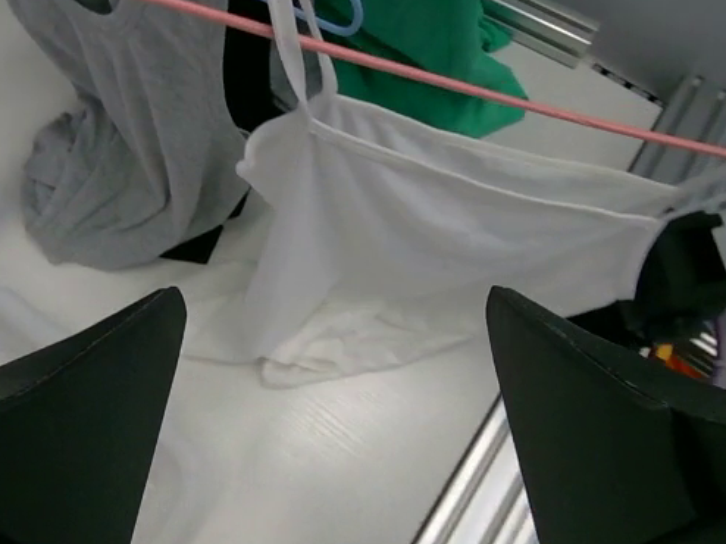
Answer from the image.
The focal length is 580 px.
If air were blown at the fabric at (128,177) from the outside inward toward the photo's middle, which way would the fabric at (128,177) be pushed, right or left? right
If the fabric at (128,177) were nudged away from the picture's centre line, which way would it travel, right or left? left
